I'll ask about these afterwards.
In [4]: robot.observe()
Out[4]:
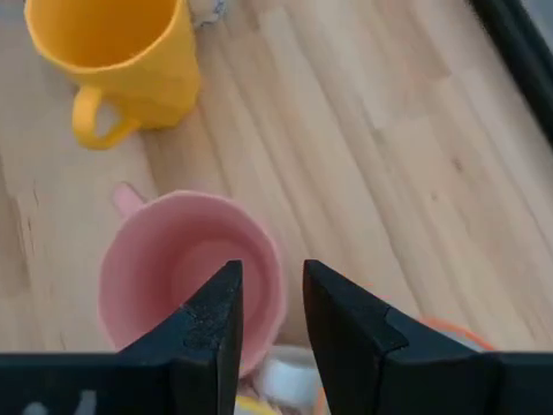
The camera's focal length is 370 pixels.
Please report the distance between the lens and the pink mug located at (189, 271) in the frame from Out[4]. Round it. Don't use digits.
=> twenty-six centimetres
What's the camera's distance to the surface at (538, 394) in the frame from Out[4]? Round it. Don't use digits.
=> four centimetres
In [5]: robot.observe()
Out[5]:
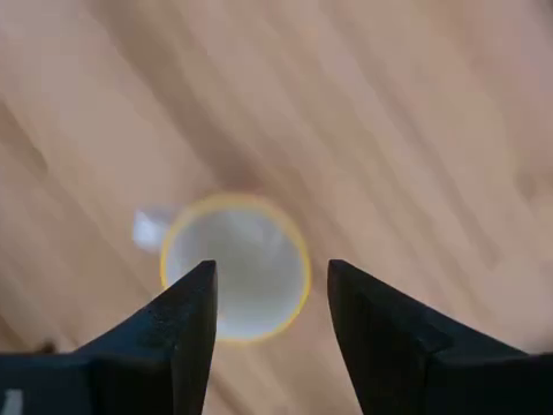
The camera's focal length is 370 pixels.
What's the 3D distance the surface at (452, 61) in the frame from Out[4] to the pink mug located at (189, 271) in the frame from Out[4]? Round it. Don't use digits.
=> twenty-six centimetres
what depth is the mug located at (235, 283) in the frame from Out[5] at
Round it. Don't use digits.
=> twenty-two centimetres
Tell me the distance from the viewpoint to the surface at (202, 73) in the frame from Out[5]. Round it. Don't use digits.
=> thirty centimetres
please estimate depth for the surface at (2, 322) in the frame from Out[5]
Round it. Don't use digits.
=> thirty-three centimetres
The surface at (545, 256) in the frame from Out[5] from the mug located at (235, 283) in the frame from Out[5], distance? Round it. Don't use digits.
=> twenty-six centimetres
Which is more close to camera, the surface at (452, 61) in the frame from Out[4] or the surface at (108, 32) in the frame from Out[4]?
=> the surface at (108, 32) in the frame from Out[4]
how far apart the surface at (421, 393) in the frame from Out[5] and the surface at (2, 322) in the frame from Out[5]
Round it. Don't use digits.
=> forty centimetres
